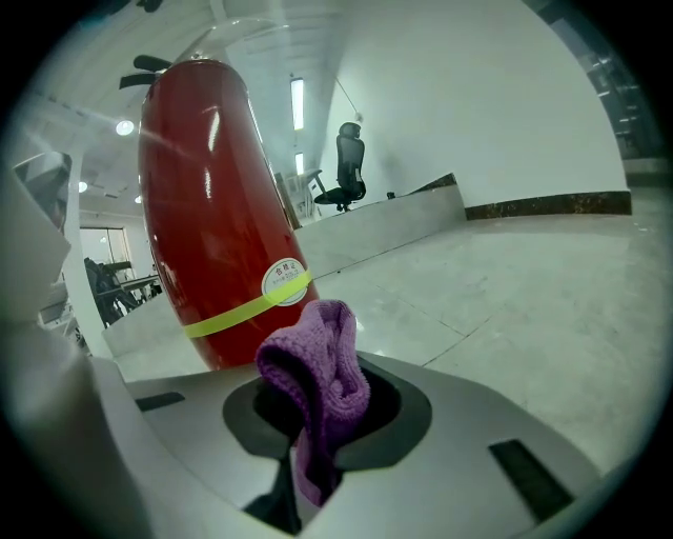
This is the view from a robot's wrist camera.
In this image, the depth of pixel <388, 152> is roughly 142.7 centimetres.
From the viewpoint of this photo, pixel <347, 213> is 81.0 centimetres away.
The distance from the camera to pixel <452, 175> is 89.1 centimetres.
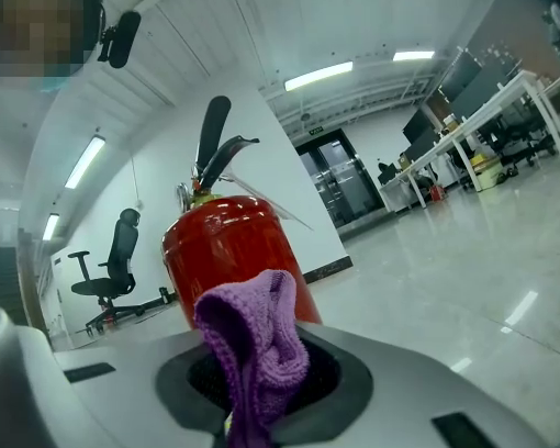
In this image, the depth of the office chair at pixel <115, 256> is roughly 110.2 centimetres.
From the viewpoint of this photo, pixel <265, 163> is 147.9 centimetres away.
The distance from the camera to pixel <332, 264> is 129.4 centimetres.
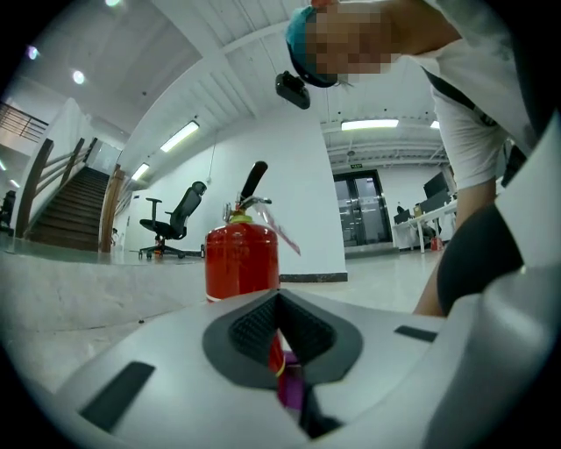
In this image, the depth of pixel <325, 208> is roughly 137.4 centimetres.
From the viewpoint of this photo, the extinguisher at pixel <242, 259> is 16.8 centimetres away.
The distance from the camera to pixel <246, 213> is 169.6 centimetres.
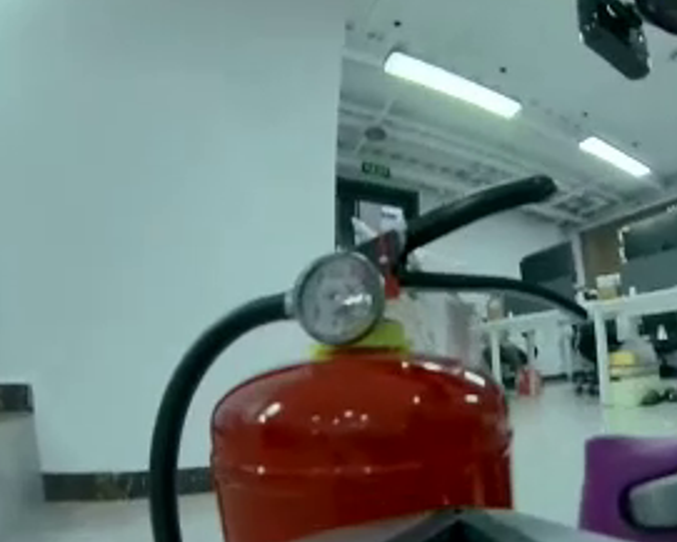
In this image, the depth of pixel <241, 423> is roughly 11.8 centimetres.
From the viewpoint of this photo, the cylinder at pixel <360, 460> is 9.8 centimetres away.
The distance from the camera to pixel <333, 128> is 163.5 centimetres.
